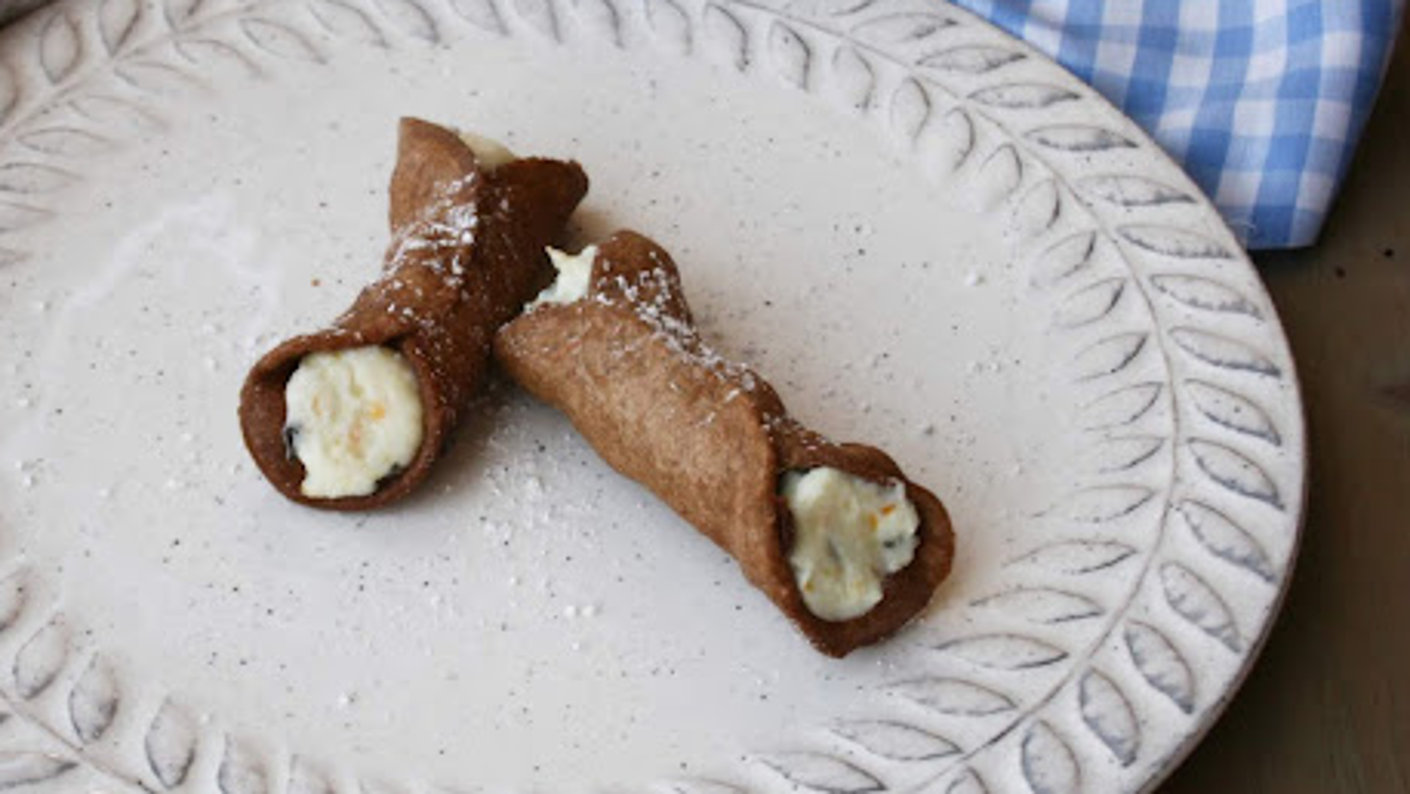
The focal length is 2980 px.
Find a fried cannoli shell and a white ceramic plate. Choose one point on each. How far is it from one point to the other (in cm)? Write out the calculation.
Fried cannoli shell: pixel (706, 432), depth ≈ 55.1 cm
White ceramic plate: pixel (524, 573), depth ≈ 56.6 cm
Gap in the image plane ≈ 4.3 cm
Depth gap = 56.6 - 55.1 = 1.5 cm
Distance = √(gap in the image plane² + depth gap²) = √(4.3² + 1.5²) = 4.6 cm
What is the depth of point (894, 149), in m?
0.644
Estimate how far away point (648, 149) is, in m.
0.650
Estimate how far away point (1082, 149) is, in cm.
63.5
